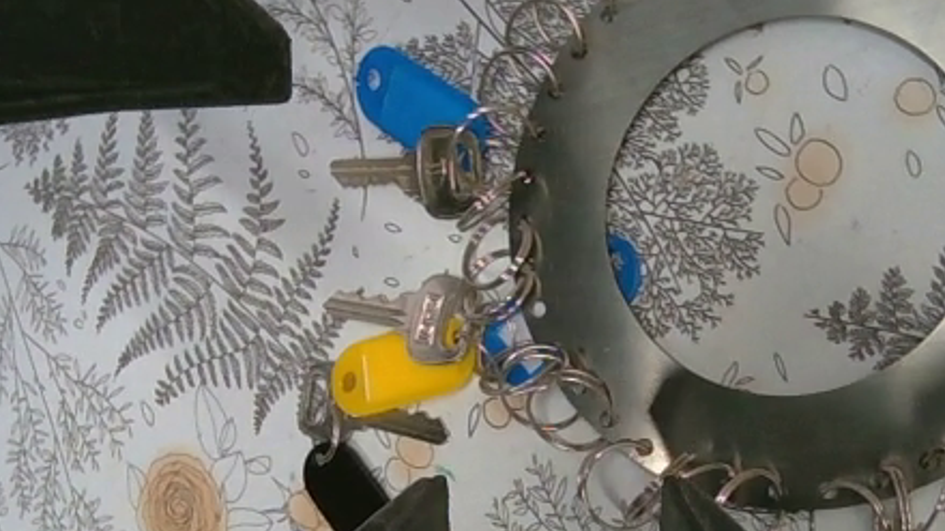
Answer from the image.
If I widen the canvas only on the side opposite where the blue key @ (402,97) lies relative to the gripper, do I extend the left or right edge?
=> right
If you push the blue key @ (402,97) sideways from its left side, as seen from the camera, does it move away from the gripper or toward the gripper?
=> toward the gripper
